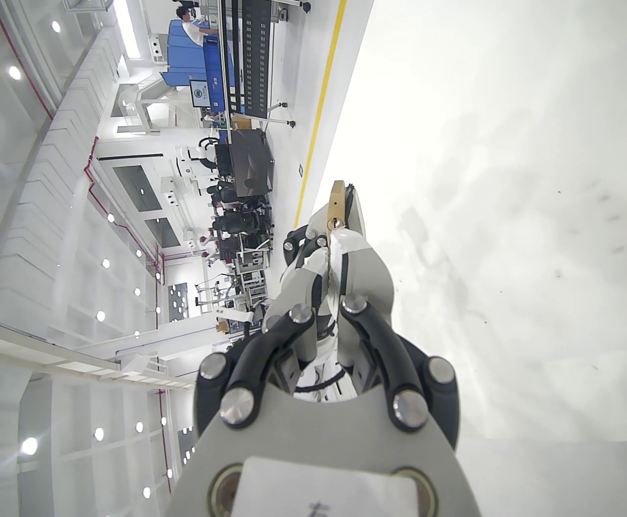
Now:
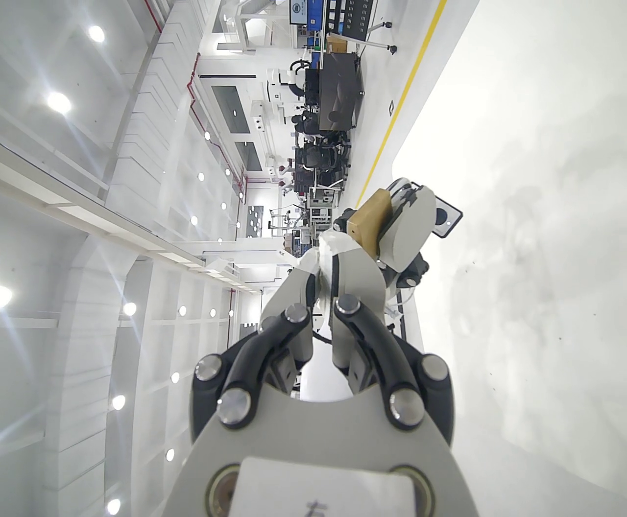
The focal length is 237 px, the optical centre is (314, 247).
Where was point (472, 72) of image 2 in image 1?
[357, 133]
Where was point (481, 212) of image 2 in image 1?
[395, 240]
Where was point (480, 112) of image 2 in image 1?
[371, 162]
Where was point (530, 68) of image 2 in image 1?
[400, 123]
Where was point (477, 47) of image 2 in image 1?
[356, 114]
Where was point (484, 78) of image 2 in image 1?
[367, 136]
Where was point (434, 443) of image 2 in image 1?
on the gripper
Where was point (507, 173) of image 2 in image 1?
[405, 204]
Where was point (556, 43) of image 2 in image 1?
[414, 101]
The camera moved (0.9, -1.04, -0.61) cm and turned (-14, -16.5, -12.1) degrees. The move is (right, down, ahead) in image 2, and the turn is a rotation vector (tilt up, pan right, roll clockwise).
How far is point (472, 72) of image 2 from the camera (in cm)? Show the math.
Match in image 1: (357, 133)
Lens distortion: too large to triangulate
Depth ≈ 34.5 cm
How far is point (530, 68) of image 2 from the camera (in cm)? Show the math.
Match in image 1: (400, 123)
Lens distortion: too large to triangulate
Depth ≈ 25.0 cm
